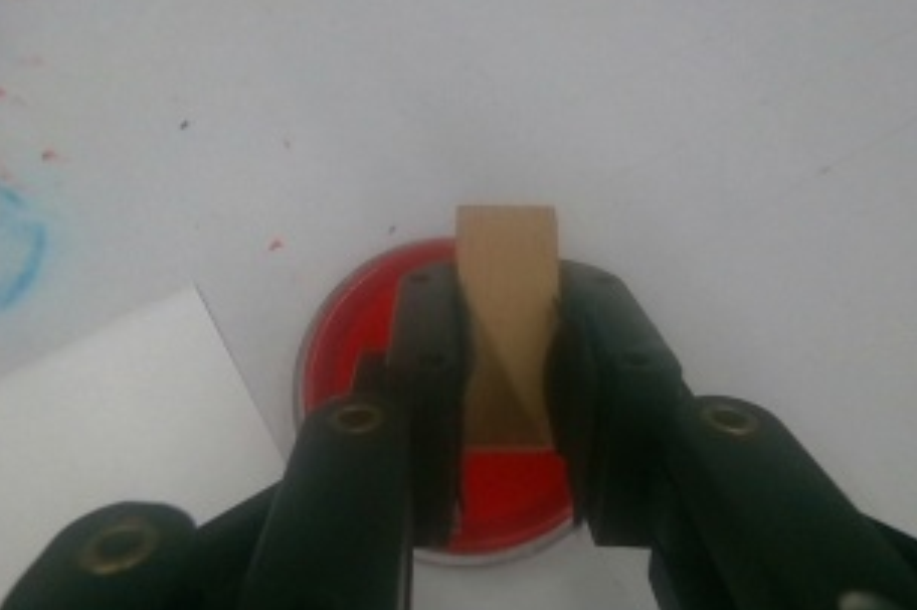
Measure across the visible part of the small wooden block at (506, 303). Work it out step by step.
Actual size ~ 3.6 cm
Edges: (506, 206), (506, 448)
Apparent size = 448 - 206 = 242 px
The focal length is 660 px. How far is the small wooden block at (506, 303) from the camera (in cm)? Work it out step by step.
Distance = focal length * actual size / apparent size = 660 * 3.6 / 242 = 9.8 cm
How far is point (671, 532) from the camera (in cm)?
7.0
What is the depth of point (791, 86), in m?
0.222
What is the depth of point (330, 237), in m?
0.184
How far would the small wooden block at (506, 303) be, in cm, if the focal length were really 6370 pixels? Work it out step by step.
Distance = focal length * actual size / apparent size = 6370 * 3.6 / 242 = 94.8 cm
